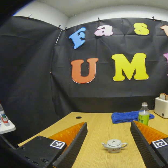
Depth reading at the spot at (113,93)?
~29.7 inches
Going by depth from the camera, is the spot at (130,113) the nearer one relative to the spot at (101,107)? True or false?
true
Which lies at the greater depth: the spot at (163,108) or the spot at (160,52)?
the spot at (160,52)
What's the z-distance of the spot at (157,105) from the camera?
~19.3 inches
Can you tell if the spot at (160,80) is more than 50 inches away from the camera? True or false?
false
How long would a straight line from the spot at (101,107) to the spot at (160,80) be?
~25.4 inches
